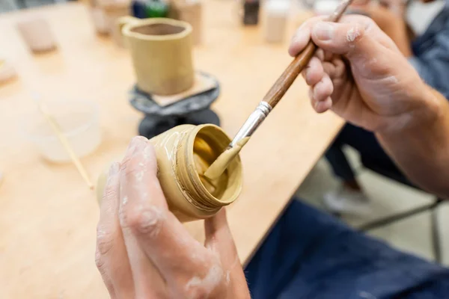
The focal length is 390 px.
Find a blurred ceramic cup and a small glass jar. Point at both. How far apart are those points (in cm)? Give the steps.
Blurred ceramic cup: pixel (159, 54), depth ≈ 44.5 cm
Small glass jar: pixel (190, 169), depth ≈ 29.9 cm
Offset across the image ≈ 13.3 cm
Depth offset = 44.5 − 29.9 = 14.6 cm
Total distance = √(offset across the image² + depth offset²) = √(13.3² + 14.6²) = 19.7 cm
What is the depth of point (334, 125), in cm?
52.2
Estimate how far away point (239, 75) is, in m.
0.637
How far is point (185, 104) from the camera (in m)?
0.468
